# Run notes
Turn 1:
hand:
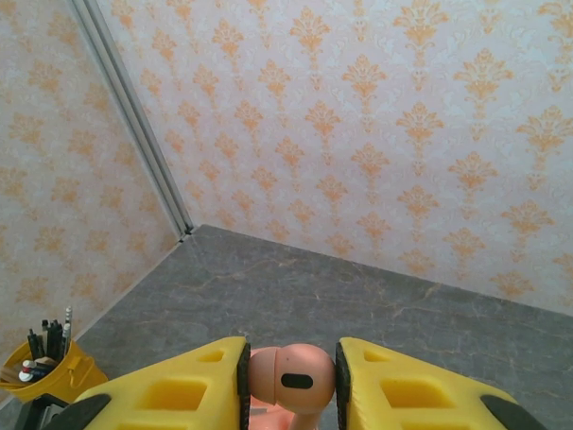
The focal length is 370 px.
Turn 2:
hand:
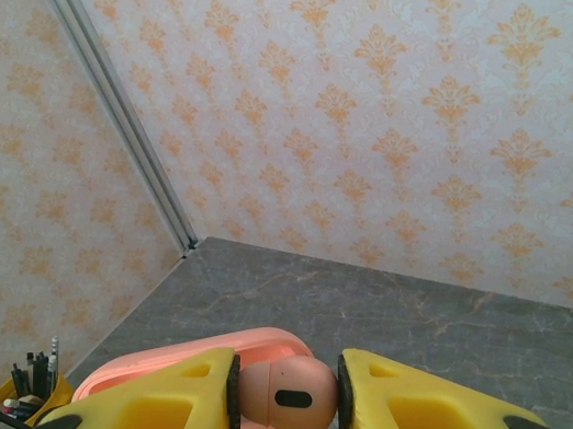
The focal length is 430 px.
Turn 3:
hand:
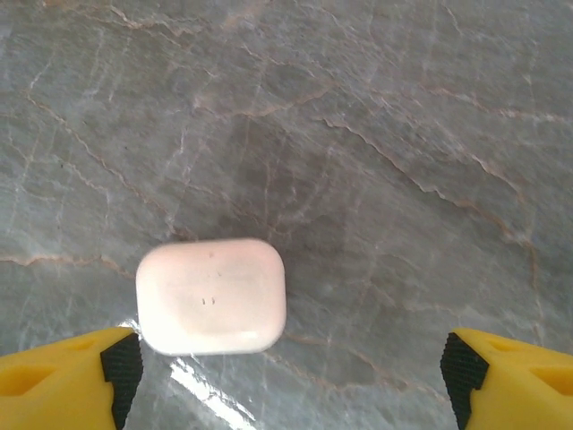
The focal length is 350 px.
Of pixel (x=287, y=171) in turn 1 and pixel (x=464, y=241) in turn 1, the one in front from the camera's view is pixel (x=464, y=241) in turn 1.
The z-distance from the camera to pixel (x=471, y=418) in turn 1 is 2.2 inches.
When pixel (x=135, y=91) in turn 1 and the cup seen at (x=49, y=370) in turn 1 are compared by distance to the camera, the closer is the cup seen at (x=49, y=370) in turn 1.
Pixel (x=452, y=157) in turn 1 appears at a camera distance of 19.0 inches.
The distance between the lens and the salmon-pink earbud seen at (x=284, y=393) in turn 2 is 3.5 inches.
